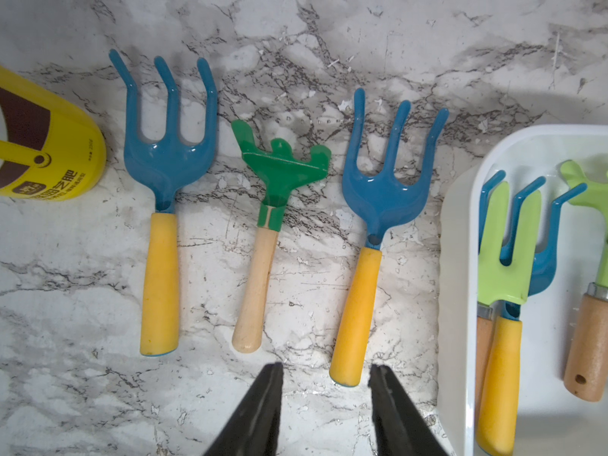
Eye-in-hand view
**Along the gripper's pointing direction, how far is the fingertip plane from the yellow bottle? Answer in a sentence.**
That'd be 94 mm.

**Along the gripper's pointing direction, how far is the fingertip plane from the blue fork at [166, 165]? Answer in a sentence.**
That'd be 142 mm.

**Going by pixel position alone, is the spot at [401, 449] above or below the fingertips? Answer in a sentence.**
The spot at [401, 449] appears below the fingertips in the image.

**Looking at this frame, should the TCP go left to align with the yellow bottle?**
yes

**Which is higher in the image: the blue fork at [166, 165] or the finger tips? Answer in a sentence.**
The blue fork at [166, 165] is higher in the image.

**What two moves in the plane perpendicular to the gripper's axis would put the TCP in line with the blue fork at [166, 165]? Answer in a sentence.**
The gripper should go 126 mm to the left and 40 mm up.

